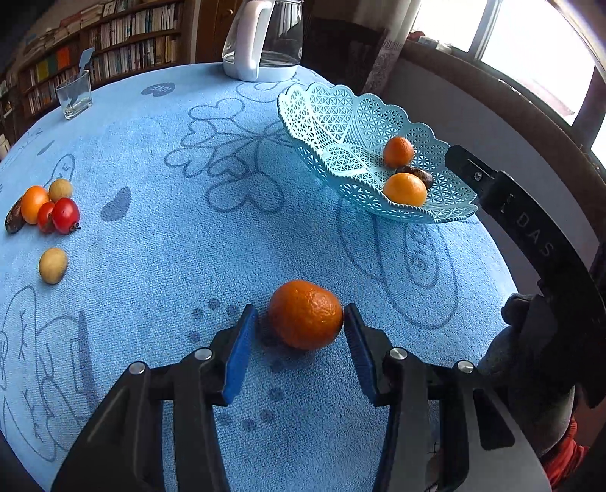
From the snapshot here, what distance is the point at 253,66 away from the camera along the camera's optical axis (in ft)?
0.924

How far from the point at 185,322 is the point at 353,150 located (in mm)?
238

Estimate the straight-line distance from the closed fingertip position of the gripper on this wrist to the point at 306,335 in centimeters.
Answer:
2.6

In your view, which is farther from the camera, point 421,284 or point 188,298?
point 421,284

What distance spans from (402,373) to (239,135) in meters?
0.243

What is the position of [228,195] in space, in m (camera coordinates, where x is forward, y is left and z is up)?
(0.172, 0.056, 0.043)

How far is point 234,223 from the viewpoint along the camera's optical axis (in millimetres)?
160

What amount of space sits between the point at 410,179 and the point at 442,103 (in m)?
0.778

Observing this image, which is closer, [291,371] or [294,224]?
[291,371]

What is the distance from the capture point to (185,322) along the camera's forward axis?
0.383 feet

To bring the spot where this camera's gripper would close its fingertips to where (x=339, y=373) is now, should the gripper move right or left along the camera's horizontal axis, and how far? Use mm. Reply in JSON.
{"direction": "right", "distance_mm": 22}

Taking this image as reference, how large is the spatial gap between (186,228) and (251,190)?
0.060m

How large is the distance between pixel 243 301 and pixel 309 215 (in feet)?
0.277

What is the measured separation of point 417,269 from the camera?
17.1 cm

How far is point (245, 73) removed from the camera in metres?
0.303

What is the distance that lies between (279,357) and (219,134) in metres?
0.217

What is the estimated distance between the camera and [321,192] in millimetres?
196

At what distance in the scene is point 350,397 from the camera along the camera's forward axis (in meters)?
0.108

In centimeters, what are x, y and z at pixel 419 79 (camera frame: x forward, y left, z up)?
(67.6, -49.2, 70.3)

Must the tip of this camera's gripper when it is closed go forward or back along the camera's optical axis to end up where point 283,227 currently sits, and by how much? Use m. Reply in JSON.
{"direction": "forward", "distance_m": 0.037}

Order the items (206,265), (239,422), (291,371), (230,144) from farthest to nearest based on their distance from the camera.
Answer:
(230,144) > (206,265) > (291,371) > (239,422)

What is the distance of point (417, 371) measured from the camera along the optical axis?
0.208ft

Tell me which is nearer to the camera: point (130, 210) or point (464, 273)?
point (130, 210)

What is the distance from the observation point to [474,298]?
0.536 feet

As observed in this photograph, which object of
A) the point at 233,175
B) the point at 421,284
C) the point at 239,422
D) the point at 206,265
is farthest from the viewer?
the point at 233,175

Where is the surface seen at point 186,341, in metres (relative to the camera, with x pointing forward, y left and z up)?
(0.110, 0.063, -0.051)

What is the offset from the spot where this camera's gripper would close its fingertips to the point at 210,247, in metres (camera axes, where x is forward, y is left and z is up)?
(0.015, 0.059, 0.036)
